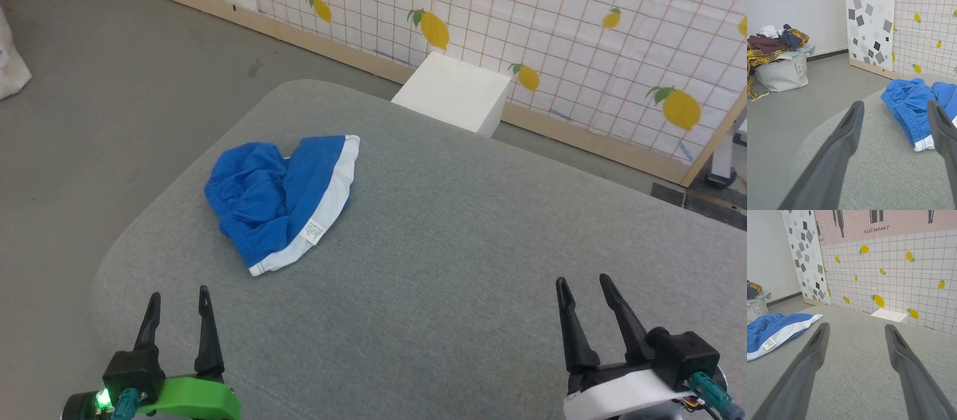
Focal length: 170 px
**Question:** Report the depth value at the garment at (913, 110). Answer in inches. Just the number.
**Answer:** 11.8

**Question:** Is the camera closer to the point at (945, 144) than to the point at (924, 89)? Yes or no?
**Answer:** yes

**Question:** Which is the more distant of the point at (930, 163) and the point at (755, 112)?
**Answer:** point at (755, 112)

